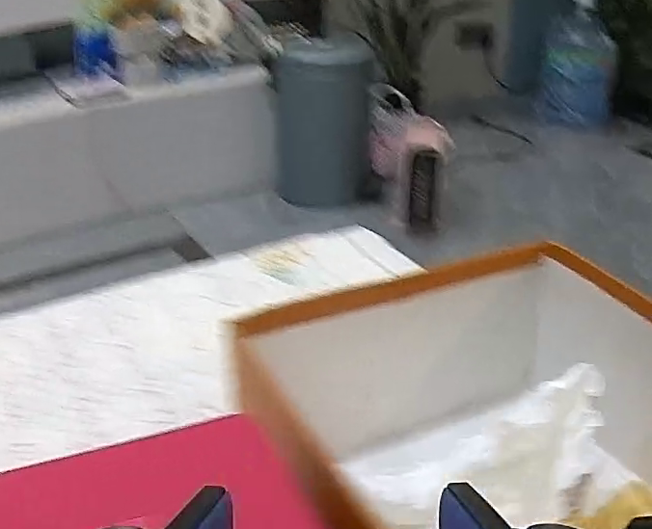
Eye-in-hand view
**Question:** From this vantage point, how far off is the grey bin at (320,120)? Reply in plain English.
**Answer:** The image puts the grey bin at (320,120) at a depth of 5.5 ft.

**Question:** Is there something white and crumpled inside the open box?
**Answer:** Yes, there is.

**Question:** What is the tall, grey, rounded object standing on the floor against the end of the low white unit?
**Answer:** It looks like a grey bin with a lid.

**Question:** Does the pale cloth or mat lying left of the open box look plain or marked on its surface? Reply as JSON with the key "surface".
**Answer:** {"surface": "marked"}

